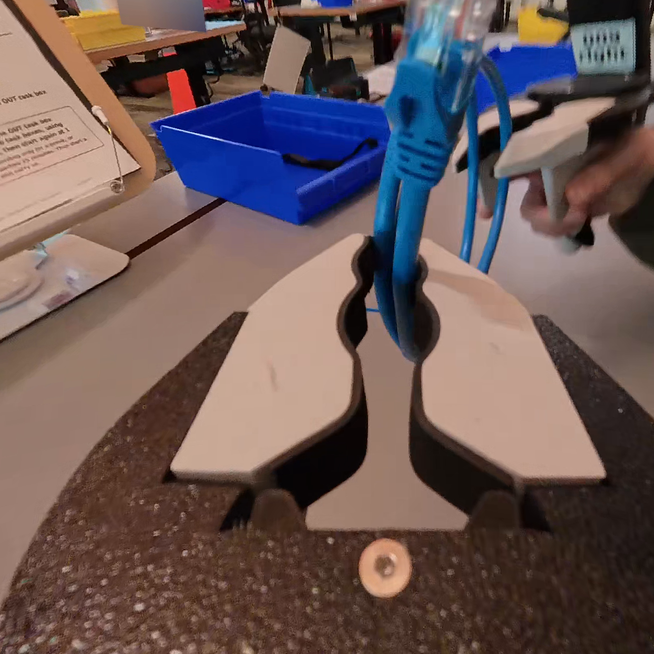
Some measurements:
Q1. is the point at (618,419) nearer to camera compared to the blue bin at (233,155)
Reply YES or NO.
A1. YES

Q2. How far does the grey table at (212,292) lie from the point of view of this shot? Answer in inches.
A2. 18.6 in

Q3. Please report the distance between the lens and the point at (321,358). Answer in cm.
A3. 8.4 cm

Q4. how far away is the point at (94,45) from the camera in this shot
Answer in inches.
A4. 64.7 in

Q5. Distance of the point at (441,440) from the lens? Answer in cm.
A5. 6.9 cm

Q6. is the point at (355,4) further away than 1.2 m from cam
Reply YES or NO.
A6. YES

